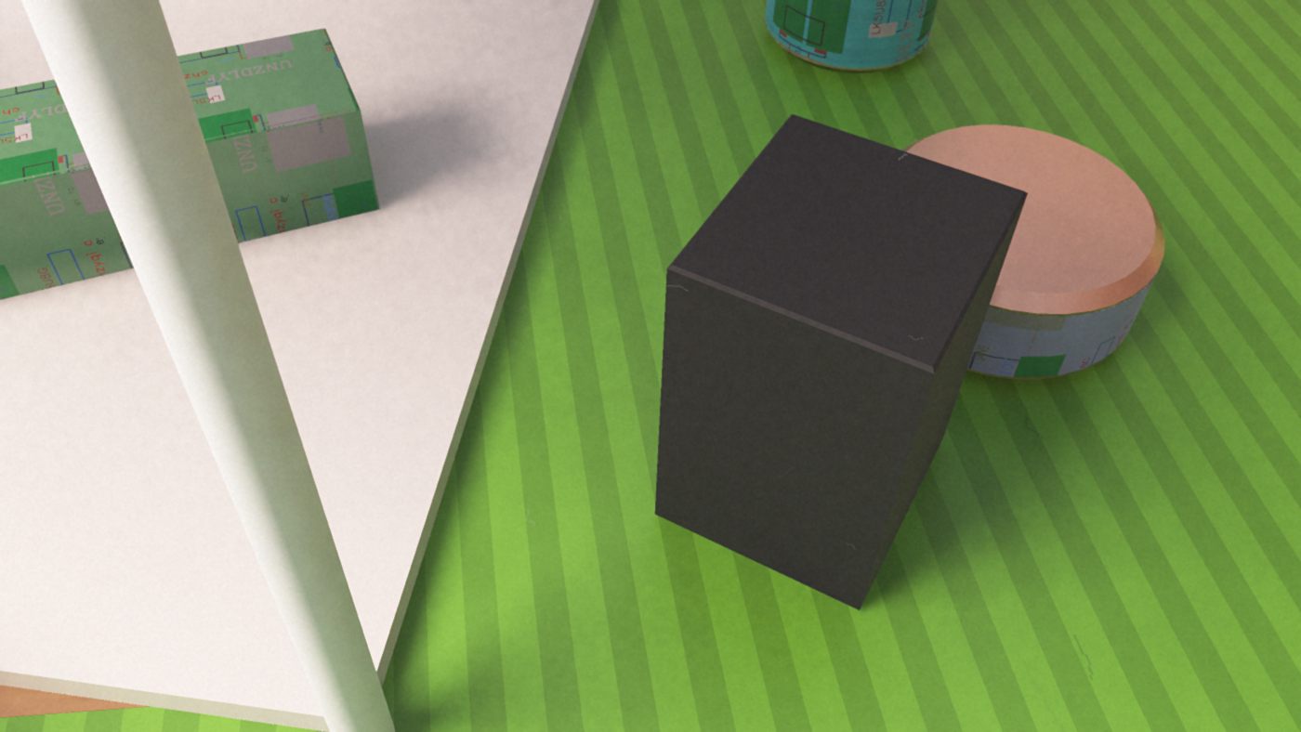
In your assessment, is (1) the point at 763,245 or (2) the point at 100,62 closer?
(2) the point at 100,62

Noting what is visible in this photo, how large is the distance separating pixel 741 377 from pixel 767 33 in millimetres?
255

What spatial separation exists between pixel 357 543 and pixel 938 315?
0.497 ft

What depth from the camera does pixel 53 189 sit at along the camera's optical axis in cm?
31.7

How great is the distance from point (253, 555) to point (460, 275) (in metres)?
0.109

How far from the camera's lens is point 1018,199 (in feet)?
0.823

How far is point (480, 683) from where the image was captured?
0.266m

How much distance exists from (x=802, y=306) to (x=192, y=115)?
0.416 feet

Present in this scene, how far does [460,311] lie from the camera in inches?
13.27

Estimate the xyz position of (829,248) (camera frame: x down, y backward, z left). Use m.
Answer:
(-0.025, -0.238, -0.038)

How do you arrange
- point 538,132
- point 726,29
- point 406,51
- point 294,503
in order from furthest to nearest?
point 726,29 → point 406,51 → point 538,132 → point 294,503

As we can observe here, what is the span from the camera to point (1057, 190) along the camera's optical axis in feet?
1.115

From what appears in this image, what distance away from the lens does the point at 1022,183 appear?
13.46 inches

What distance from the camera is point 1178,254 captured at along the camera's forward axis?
37.5 centimetres

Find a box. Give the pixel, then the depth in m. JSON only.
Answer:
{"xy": [822, 349], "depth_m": 0.227}

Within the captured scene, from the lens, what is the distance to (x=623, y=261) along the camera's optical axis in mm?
366

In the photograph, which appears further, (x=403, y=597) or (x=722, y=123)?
(x=722, y=123)

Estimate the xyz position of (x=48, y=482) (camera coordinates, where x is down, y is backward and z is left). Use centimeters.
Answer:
(3.0, -29.2, 15.5)
